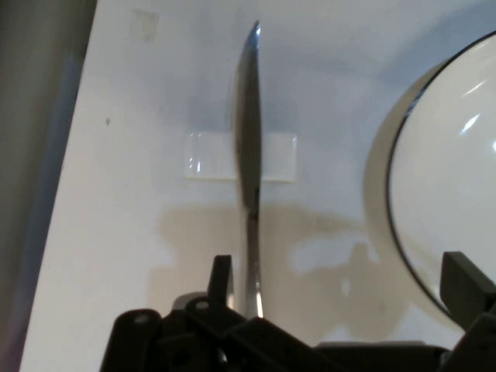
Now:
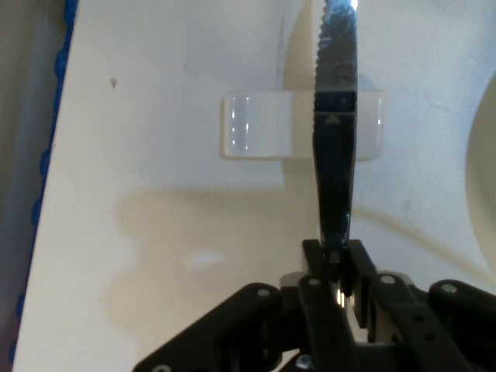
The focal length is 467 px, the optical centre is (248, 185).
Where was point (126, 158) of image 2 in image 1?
[115, 177]
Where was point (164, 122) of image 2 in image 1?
[142, 152]
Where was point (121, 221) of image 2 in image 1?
[109, 224]
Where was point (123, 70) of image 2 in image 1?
[114, 113]
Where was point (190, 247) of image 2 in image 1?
[159, 245]
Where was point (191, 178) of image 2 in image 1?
[161, 193]
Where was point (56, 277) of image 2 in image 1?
[61, 265]
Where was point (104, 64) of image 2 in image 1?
[101, 109]
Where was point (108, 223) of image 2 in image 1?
[100, 225]
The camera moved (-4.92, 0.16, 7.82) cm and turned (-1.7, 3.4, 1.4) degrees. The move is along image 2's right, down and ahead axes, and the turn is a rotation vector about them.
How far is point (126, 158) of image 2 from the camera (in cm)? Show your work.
Match in image 1: (115, 177)
Lens distortion: small
Without the rotation = (115, 177) rotated by (1.7, -3.4, -1.4) degrees = (84, 167)
Shift in x = 84 − 126 = -42 px
Pixels from centre = 84 − 248 = -164 px
Depth = (focal length × move right − pixels from centre × move ahead) / shift = (467 × (-4.92) − (-164) × 7.82) / (-42) = (-2297.64 − (-1282.48)) / (-42) = -1015.16 / (-42) = 24.2 cm
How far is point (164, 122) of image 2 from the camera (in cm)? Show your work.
Match in image 1: (142, 152)
Lens distortion: small
Without the rotation = (142, 152) rotated by (1.7, -3.4, -1.4) degrees = (111, 140)
Shift in x = 111 − 164 = -53 px
Pixels from centre = 111 − 248 = -137 px
Depth = (focal length × move right − pixels from centre × move ahead) / shift = (467 × (-4.92) − (-137) × 7.82) / (-53) = (-2297.64 − (-1071.34)) / (-53) = -1226.3 / (-53) = 23.1 cm
